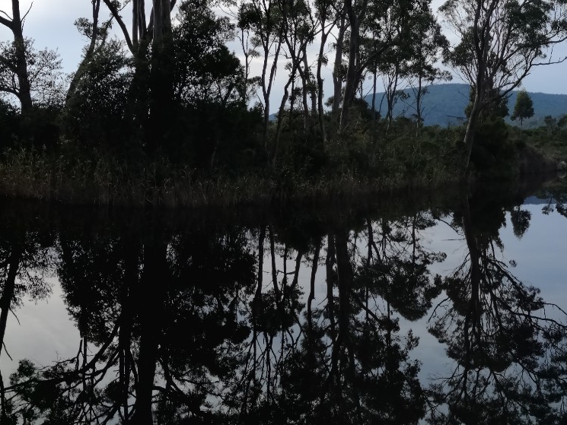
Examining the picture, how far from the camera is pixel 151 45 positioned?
17.1 meters

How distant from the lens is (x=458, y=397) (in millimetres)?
5470

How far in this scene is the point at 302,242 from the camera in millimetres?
13722

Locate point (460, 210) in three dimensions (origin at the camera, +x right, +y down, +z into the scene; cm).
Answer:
(528, -9, 2172)

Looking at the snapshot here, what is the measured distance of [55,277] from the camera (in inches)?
389

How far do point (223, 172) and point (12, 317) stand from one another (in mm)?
10967

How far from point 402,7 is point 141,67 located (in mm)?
13802

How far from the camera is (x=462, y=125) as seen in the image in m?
39.3

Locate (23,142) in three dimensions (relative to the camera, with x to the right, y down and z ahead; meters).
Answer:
(-6.84, -1.91, 20.11)

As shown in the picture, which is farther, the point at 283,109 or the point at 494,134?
the point at 494,134

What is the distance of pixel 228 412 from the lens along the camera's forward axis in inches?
202

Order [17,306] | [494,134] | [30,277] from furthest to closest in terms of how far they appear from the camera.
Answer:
1. [494,134]
2. [30,277]
3. [17,306]

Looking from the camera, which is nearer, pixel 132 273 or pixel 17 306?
pixel 17 306

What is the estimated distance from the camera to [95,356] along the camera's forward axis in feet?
21.0

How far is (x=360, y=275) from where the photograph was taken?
10.6m

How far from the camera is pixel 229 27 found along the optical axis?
1836 cm

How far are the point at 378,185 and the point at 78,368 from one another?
20121 mm

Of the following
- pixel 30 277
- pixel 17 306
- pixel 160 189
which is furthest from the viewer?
pixel 160 189

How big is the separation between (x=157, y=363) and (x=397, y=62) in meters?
28.3

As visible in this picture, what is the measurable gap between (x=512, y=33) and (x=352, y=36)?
11249 mm

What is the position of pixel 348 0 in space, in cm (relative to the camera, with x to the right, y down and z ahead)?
(215, -701, 2383)

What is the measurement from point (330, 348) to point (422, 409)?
1721 mm

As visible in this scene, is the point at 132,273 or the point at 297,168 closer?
the point at 132,273
